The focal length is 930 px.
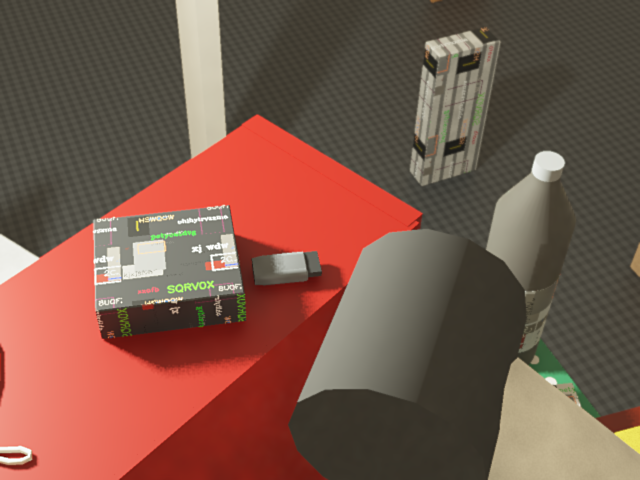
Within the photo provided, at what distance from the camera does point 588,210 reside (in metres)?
2.712

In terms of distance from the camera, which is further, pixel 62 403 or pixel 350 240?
pixel 350 240

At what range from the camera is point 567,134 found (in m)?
2.951

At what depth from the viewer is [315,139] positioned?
2.905 meters

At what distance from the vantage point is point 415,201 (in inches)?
107.15

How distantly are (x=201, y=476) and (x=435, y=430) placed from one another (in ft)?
0.879

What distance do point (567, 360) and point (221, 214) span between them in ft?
6.196

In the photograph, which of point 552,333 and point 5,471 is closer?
point 5,471

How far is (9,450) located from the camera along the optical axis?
507 millimetres

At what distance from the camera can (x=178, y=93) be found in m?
3.050

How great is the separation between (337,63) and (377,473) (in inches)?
113.80

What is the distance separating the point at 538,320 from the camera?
1.099m

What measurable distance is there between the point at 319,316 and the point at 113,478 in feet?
0.537

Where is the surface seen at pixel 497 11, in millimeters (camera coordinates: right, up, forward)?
(653, 840, 3435)

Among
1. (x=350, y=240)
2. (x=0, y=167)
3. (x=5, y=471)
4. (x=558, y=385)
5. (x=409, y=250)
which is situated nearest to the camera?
(x=409, y=250)

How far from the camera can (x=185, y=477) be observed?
0.560 metres

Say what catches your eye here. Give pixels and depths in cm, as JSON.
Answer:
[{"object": "box", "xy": [167, 272], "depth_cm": 56.7}]

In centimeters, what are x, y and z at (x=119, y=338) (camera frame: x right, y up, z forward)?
(-12.1, -6.0, 56.5)
